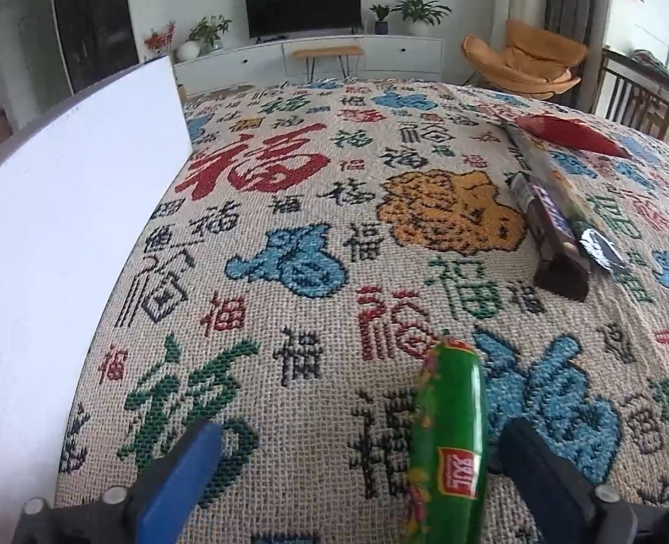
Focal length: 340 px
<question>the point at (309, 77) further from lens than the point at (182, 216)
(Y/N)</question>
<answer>Y</answer>
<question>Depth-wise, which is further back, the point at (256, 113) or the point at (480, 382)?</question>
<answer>the point at (256, 113)</answer>
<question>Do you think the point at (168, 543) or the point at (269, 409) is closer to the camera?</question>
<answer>the point at (168, 543)</answer>
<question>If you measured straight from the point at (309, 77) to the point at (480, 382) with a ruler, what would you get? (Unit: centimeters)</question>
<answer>263.8 cm</answer>
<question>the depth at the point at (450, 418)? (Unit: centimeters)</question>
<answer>8.5 cm</answer>
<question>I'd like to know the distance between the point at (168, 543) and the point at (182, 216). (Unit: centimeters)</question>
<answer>18.8 cm</answer>
